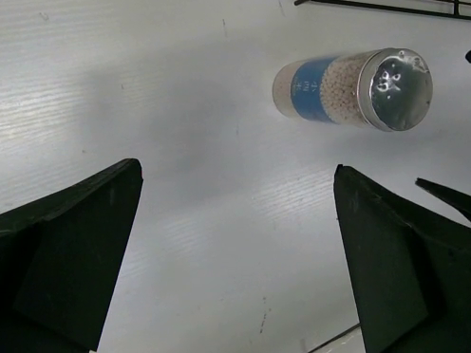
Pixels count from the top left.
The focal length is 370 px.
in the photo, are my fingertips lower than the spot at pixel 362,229 No
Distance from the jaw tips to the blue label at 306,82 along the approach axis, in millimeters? 153
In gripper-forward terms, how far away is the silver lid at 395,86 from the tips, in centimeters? 10.1
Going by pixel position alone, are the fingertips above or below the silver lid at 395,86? Below
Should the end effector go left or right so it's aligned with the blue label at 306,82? right
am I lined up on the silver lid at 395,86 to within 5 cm No
